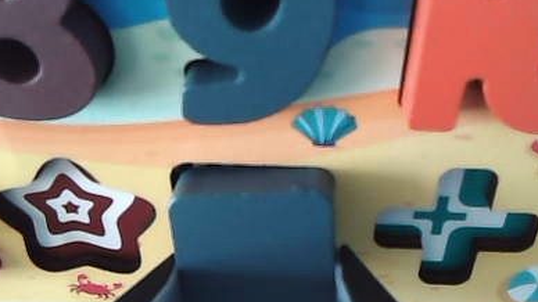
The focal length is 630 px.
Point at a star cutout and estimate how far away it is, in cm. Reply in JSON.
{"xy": [71, 211], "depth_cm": 13.9}
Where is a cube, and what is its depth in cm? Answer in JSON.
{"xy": [255, 229], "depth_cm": 11.9}
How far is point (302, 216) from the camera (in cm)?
11.8
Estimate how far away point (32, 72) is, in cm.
10.7
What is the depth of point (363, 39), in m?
0.108
